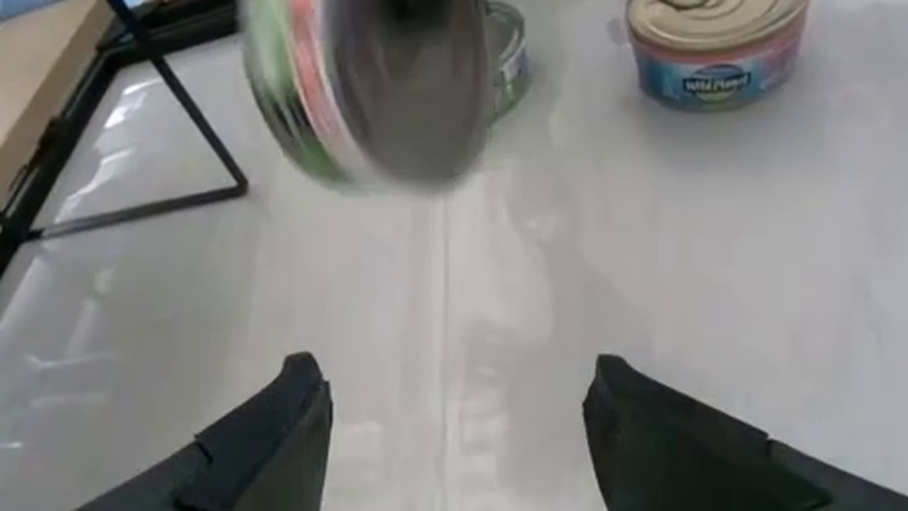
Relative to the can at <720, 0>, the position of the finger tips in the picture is lower.
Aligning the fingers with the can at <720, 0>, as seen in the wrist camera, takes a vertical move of 3 in up.
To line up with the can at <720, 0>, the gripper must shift right.
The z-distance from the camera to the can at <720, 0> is 12 in.
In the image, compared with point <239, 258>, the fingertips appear lower.
